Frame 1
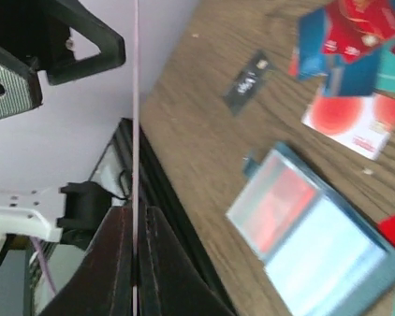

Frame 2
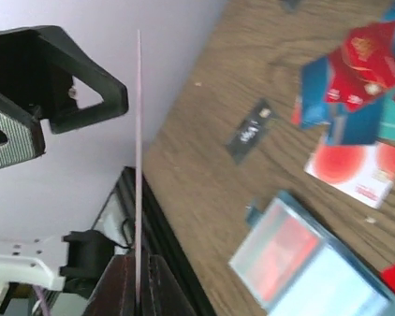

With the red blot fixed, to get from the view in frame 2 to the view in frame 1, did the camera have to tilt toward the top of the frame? no
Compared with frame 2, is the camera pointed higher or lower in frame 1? lower
